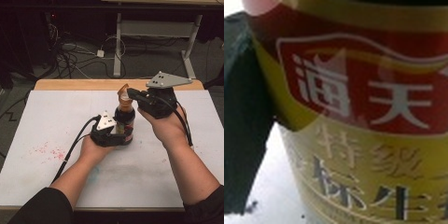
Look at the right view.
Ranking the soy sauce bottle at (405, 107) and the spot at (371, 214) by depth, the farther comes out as the spot at (371, 214).
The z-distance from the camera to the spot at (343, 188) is 9.1cm.
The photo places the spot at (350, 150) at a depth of 8.7cm.
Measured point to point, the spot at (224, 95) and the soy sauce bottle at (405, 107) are 3.2cm apart.
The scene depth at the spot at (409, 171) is 9.0cm.
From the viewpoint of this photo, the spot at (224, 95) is 8.0cm away.
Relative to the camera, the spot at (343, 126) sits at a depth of 8.4cm.
